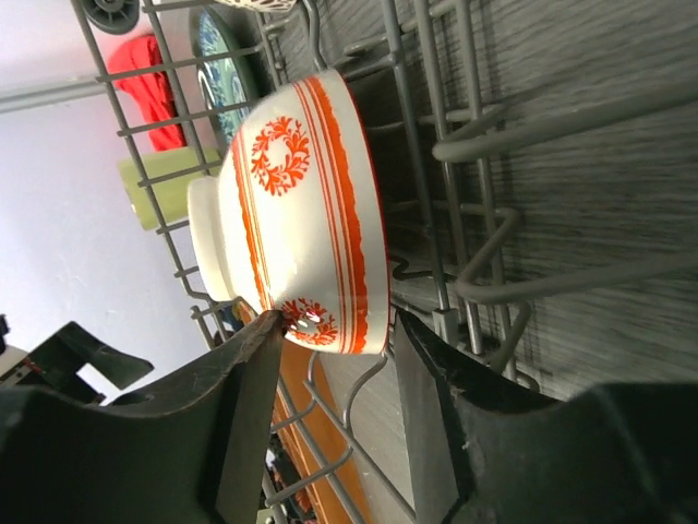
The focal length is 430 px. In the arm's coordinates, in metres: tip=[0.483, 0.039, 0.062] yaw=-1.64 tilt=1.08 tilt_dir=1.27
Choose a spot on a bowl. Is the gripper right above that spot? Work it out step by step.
Bowl: pixel (289, 239)
Spot straight below the gripper: (336, 318)
Offset right in the image ≈ -0.007 m
Offset up in the image ≈ 0.033 m
Image right, in the arm's axes = (cos(yaw), sin(yaw)) = (cos(-1.64), sin(-1.64)) = (-0.069, -0.998)
Image up, in the arm's axes = (-sin(yaw), cos(yaw)) = (0.998, -0.069)
Move = offset right × image right + offset up × image up = -0.007 × (-0.069, -0.998) + 0.033 × (0.998, -0.069) = (0.033, 0.005) m
Goal = tip + move = (0.483, 0.039) + (0.033, 0.005) = (0.516, 0.044) m
Distance to move = √(0.033² + 0.005²) = 0.033 m
Lined up (within 0.02 m)? 0.033 ≥ 0.02, so no
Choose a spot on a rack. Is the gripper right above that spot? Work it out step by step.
Rack: pixel (471, 142)
Spot straight below the gripper: (336, 318)
Offset right in the image ≈ 0.043 m
Offset up in the image ≈ 0.078 m
Image right, in the arm's axes = (cos(yaw), sin(yaw)) = (cos(-1.64), sin(-1.64)) = (-0.069, -0.998)
Image up, in the arm's axes = (-sin(yaw), cos(yaw)) = (0.998, -0.069)
Move = offset right × image right + offset up × image up = 0.043 × (-0.069, -0.998) + 0.078 × (0.998, -0.069) = (0.075, -0.048) m
Goal = tip + move = (0.483, 0.039) + (0.075, -0.048) = (0.558, -0.009) m
Distance to move = √(0.075² + (-0.048)²) = 0.089 m
Lined up (within 0.02 m)? 0.089 ≥ 0.02, so no
